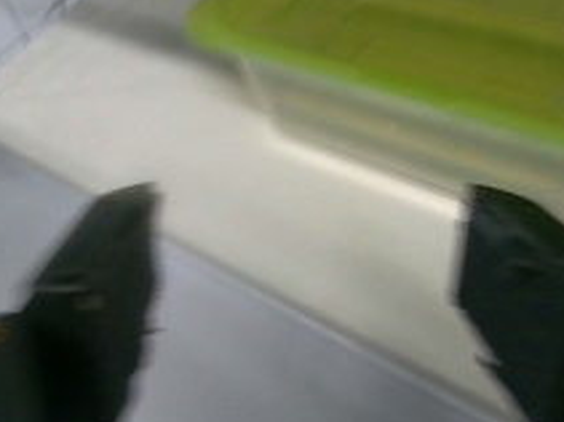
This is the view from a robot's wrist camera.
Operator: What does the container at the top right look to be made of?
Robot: It looks like plastic.
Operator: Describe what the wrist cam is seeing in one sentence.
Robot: A blurry close view of a clear container with a green lid on a pale surface, with two dark gripper fingers at the sides of the frame.
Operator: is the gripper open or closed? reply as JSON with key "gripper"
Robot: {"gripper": "open"}
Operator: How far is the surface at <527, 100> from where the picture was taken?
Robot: Its depth is about 21.1 cm.
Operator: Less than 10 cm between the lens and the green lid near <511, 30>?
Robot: no
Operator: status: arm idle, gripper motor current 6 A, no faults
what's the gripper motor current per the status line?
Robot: The gripper motor current is 6 A.
